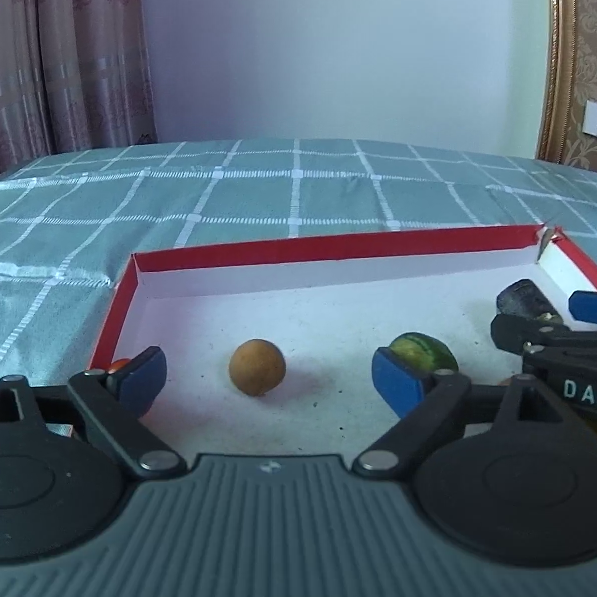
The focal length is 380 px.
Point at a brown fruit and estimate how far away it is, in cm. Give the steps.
Location: (256, 369)
Edges: (232, 381), (280, 352)
Size in pixels = sqrt((280 - 232)**2 + (381 - 352)**2) = 56 px
Physical size ~ 2.6 cm
Depth = focal length * physical size / size in pixels = 380 * 2.6 / 56 = 17.6 cm
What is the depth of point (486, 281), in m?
0.244
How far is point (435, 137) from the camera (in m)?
0.968
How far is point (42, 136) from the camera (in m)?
0.794
